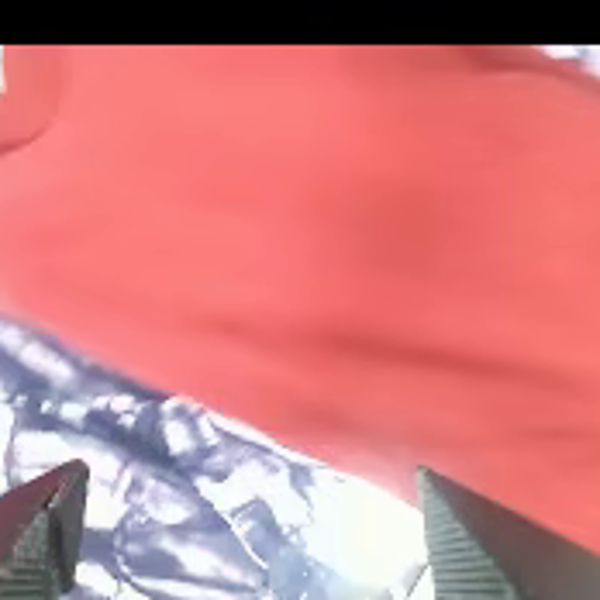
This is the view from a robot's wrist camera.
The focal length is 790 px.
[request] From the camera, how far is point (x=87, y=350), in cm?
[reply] about 41.4 cm
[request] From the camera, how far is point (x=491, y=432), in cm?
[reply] about 36.4 cm
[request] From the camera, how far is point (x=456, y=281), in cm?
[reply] about 34.4 cm
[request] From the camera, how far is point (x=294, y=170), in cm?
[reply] about 34.6 cm
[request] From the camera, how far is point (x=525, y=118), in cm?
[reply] about 31.3 cm
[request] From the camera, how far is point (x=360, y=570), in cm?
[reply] about 41.8 cm
